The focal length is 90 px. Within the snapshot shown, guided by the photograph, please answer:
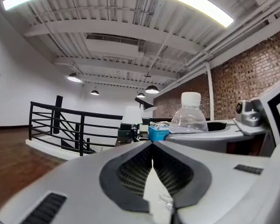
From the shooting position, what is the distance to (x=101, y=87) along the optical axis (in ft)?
15.90

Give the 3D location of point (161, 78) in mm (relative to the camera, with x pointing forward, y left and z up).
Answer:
(4087, -1013, 1567)

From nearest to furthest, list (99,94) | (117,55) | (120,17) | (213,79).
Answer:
(120,17), (213,79), (117,55), (99,94)

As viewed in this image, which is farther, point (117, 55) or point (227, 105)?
point (117, 55)

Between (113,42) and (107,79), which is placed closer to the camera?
(113,42)

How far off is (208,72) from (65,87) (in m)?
5.40

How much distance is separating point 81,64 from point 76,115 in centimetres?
274.5

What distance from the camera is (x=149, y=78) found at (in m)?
4.26

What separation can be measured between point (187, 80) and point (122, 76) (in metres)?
2.99

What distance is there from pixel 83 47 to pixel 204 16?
10.744ft

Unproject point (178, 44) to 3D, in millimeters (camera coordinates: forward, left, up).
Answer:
(1647, -873, 1507)

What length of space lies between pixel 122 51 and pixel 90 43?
828 mm

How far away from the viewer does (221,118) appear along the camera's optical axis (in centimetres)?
167.0

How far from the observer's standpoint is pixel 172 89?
3.94m

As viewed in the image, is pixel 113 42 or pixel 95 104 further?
pixel 95 104

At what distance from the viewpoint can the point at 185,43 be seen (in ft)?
5.39

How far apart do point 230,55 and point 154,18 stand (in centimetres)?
187.4

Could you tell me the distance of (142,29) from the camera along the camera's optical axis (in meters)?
1.47

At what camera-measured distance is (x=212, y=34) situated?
127.4 cm

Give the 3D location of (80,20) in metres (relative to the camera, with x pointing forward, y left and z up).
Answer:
(1.202, 1.315, 1.853)

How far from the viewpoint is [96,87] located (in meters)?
4.79

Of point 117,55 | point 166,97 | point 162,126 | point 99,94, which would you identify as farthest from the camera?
point 99,94

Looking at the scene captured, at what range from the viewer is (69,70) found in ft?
11.53
